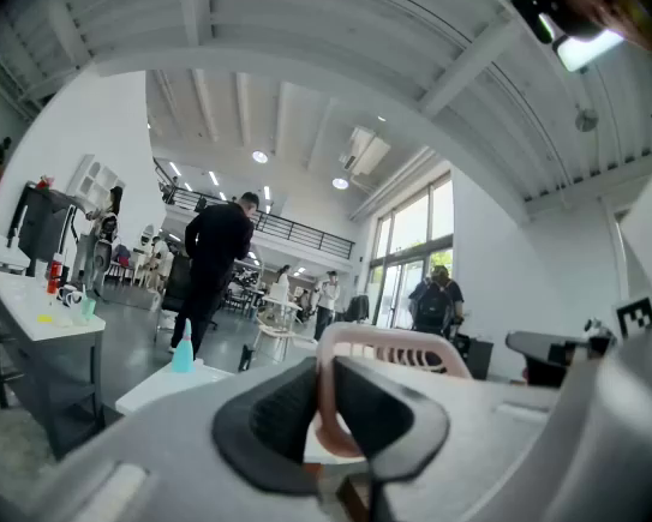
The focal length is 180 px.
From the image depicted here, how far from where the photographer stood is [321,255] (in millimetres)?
6553

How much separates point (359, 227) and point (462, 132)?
6.06 m

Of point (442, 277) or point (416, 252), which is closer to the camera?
point (442, 277)

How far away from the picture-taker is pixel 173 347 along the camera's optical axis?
131.5cm

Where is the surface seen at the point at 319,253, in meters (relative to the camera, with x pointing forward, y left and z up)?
(6.543, 0.213, 0.264)

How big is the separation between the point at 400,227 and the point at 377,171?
7.146 ft

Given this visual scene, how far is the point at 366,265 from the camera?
19.735ft

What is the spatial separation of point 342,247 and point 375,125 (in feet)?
14.14

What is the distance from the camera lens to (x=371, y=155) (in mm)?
4582

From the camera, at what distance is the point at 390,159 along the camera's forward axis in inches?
200.34

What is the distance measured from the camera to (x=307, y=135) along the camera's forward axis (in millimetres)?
5276

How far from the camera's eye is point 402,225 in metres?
5.05

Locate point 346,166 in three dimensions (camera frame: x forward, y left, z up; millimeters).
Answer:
(4653, -565, 2593)

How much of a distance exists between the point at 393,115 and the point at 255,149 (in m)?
6.83

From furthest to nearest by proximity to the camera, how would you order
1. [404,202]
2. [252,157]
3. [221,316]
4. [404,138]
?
[252,157], [404,202], [404,138], [221,316]

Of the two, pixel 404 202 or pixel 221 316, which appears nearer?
pixel 221 316

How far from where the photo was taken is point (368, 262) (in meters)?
6.05

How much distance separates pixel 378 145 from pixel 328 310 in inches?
168.85

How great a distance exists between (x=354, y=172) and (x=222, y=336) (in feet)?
18.01

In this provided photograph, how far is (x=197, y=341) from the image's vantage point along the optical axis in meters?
1.25

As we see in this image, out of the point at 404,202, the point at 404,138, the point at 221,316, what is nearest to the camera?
the point at 221,316

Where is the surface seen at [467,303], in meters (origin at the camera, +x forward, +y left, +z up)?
(2.271, -2.098, -0.604)

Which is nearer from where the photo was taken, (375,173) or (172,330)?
(172,330)
